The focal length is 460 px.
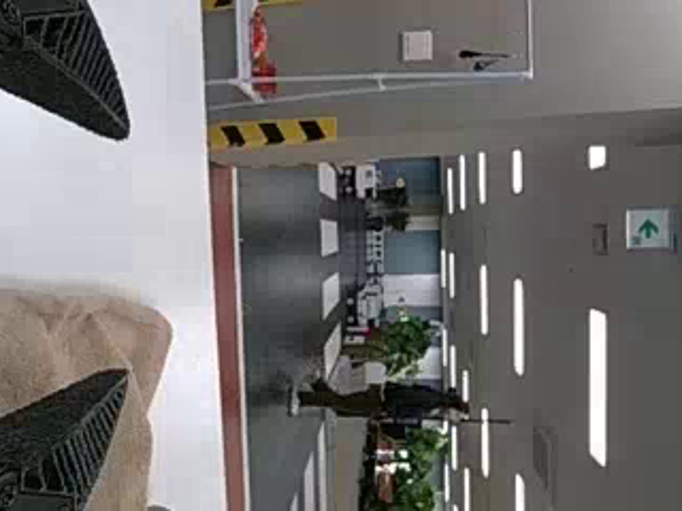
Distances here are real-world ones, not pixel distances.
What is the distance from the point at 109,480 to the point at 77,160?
0.245 m

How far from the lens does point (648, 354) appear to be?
318.4cm

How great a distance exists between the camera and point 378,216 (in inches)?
401.30

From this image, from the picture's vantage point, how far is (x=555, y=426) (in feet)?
16.378

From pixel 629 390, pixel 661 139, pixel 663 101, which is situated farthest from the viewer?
pixel 629 390

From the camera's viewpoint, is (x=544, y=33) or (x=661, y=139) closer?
(x=544, y=33)

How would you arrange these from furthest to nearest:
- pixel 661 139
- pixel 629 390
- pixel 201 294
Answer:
pixel 629 390
pixel 661 139
pixel 201 294

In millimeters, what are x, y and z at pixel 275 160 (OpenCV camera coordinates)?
(-385, -555, 2682)

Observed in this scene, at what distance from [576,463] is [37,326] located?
5.152 meters

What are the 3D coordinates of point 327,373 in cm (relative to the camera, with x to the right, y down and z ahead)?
(-22.3, 178.6, 697.9)

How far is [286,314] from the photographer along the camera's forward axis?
178.63 inches

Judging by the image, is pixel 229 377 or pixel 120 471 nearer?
pixel 120 471

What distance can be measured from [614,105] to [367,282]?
8378mm

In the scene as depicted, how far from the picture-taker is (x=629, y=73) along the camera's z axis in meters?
1.921

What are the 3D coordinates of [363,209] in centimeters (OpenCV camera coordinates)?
(46.7, -100.5, 1020.0)

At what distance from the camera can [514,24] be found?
1973 millimetres

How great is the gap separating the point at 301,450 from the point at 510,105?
13.919ft

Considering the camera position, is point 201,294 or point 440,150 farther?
point 440,150

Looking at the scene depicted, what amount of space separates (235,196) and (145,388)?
9.344 feet

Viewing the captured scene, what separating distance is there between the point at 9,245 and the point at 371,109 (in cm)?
191.5

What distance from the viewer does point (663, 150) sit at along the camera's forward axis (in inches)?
116.17

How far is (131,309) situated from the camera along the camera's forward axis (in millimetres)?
390

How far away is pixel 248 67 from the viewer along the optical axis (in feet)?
5.997
